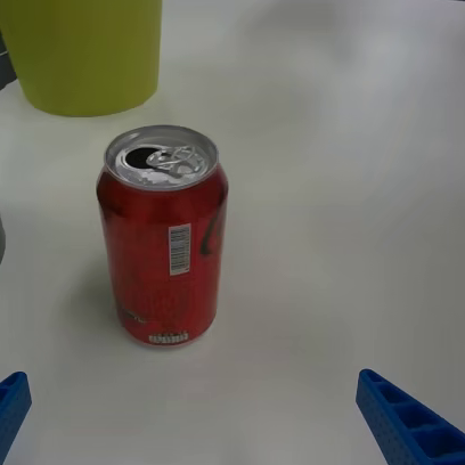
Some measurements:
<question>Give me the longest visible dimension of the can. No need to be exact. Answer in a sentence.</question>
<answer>Judging from the image, the can is about 5 inches long.</answer>
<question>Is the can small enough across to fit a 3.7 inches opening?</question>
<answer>yes</answer>
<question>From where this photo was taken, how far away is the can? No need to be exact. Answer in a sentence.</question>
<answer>The can lies at roughly 8 inches from the camera.</answer>
